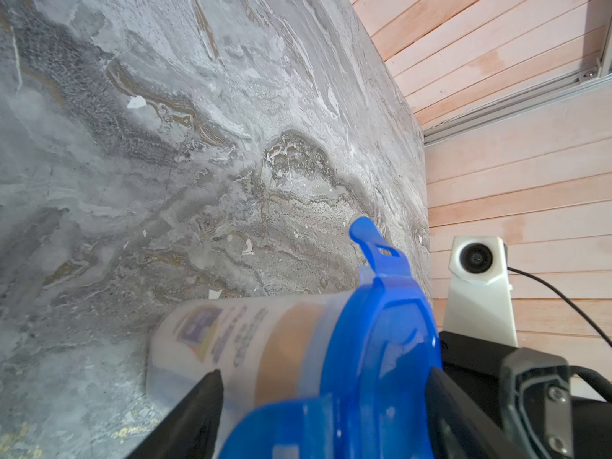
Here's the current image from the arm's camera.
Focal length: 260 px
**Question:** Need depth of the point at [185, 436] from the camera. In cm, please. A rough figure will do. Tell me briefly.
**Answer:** About 7 cm from the camera.

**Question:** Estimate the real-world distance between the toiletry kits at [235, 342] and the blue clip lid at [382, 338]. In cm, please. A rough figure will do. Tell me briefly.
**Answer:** Roughly 6 cm in a straight line.

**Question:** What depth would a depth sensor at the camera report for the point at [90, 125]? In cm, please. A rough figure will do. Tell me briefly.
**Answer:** 15 cm from the camera.

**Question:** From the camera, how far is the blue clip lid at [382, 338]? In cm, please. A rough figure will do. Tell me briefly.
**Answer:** Roughly 8 cm.

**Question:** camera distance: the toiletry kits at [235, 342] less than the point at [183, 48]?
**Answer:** Yes

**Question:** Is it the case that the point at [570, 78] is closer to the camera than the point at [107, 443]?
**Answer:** No

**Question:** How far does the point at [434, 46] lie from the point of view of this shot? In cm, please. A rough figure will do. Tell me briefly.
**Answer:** It's roughly 53 cm from the lens.

